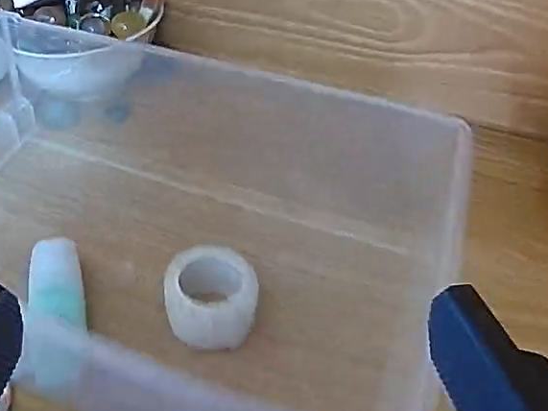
(1) Is the breadth of the white tape roll smaller than 4 inches?
Solution: yes
(2) Estimate the distance between the camera and the white tape roll. I need it in inches.
Solution: That's 9.8 inches.
